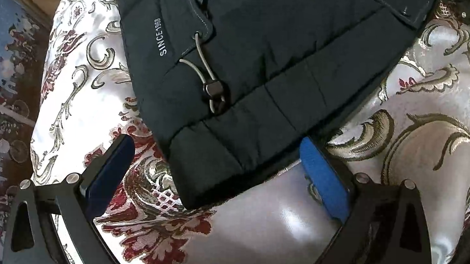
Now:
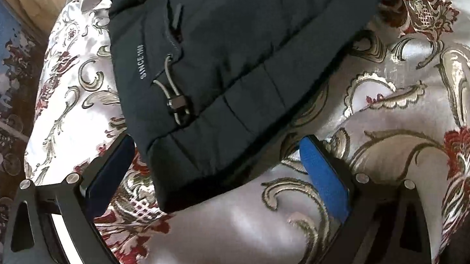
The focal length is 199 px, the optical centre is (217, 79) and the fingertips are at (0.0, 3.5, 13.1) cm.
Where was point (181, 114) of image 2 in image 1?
[216, 101]
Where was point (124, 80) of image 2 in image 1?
[137, 56]
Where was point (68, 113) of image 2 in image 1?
[76, 95]
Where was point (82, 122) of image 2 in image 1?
[92, 104]
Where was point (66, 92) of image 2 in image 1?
[74, 72]
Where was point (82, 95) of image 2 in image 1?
[91, 74]
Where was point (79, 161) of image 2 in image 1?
[91, 148]
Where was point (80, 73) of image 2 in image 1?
[89, 51]
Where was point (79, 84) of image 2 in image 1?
[87, 63]
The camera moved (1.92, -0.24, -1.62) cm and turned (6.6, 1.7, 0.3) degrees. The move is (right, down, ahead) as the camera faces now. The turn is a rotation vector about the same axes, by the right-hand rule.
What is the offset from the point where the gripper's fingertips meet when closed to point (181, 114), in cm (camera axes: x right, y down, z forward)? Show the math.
Match in image 1: (216, 101)
Lens distortion: small
With the camera's turn undone = (216, 101) rotated by (-6.6, -1.7, -0.3) degrees = (210, 125)
Parallax in x = 210 - 181 = 29 px
Pixels from centre = 210 - 217 = -7 px
Depth = (focal length · move right - pixels from centre · move ahead) / parallax = (199 · 1.92 - (-7) · (-1.62)) / 29 = (382.08 - 11.34) / 29 = 370.74 / 29 = 12.8 cm
Right of the camera = (x - centre x) · depth / focal length = (181 - 217) · 12.8 / 199 = -2.3 cm
Down from the camera = (y - centre y) · depth / focal length = (114 - 79) · 12.8 / 199 = 2.3 cm
From the fingertips = (right, down, depth) - fingertips = (-2.3, 2.3, 12.8) - (0.0, 3.5, 13.1) = (-2.3, -1.2, -0.3) cm
Between the fingers? maybe
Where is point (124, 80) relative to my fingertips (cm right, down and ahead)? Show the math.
Match in image 1: (137, 56)
Lens distortion: too large to triangulate
Depth by eye ≈ 18.3 cm
Right of the camera ≈ -9.3 cm
Down from the camera ≈ 0.0 cm
From the fingertips = (right, down, depth) - fingertips = (-9.3, 0.0, 18.3) - (0.0, 3.5, 13.1) = (-9.3, -3.5, 5.2) cm
Between the fingers? no
